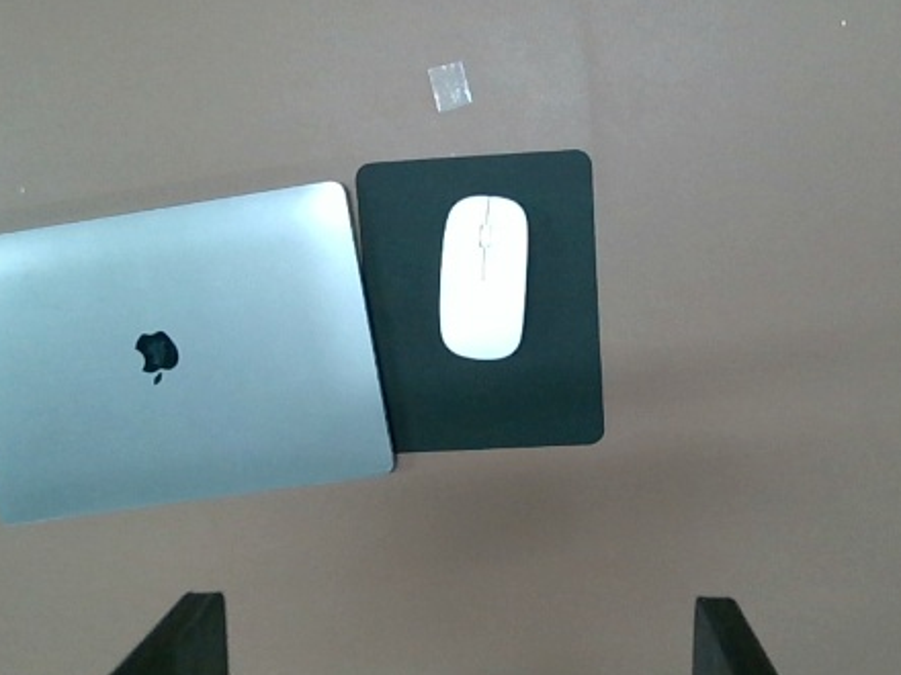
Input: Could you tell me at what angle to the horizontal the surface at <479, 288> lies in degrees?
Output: 4 deg
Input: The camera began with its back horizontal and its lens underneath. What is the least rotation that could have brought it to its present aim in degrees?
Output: 12 deg
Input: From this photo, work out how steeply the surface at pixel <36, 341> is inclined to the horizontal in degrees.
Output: 0 deg
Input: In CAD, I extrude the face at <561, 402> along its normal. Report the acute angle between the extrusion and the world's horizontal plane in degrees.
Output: 89 deg
